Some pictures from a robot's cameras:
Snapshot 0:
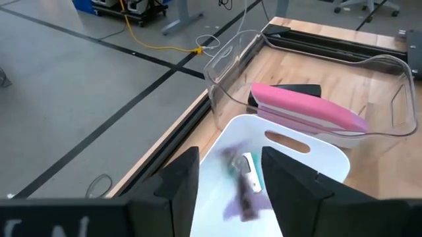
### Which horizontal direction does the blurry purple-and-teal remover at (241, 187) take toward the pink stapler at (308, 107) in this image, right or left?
right

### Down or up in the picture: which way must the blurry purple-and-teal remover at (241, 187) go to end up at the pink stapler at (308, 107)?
up

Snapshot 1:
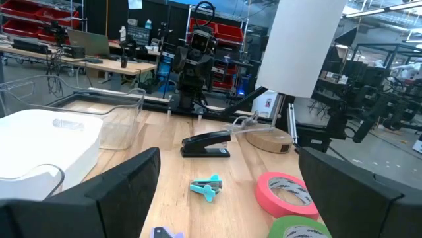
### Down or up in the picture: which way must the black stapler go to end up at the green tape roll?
down

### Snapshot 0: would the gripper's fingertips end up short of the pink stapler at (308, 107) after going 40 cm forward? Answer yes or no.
no

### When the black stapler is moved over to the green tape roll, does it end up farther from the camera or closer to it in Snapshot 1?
closer

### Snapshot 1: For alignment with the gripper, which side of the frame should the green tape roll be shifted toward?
left

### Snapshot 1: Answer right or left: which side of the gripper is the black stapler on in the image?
left

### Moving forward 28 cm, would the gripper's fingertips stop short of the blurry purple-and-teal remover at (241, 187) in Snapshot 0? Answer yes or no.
no

